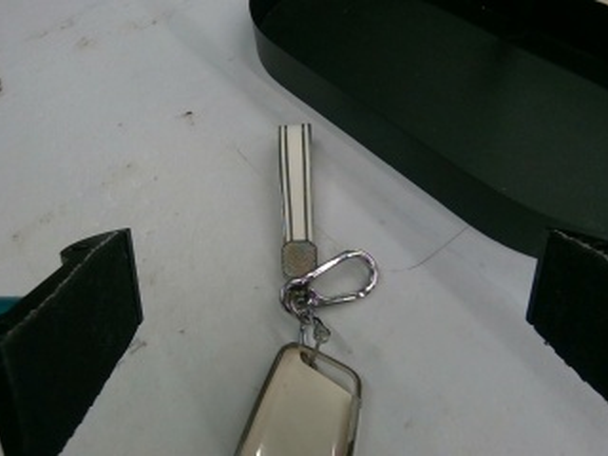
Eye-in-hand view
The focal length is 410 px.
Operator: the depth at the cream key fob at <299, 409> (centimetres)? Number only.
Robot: 16.1
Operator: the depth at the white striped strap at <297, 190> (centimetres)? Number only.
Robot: 21.0
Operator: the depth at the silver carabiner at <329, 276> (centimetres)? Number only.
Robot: 19.2
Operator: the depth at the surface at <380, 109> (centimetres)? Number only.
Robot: 24.7
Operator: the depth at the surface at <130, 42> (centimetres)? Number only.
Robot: 30.2
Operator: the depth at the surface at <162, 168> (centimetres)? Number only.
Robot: 23.3
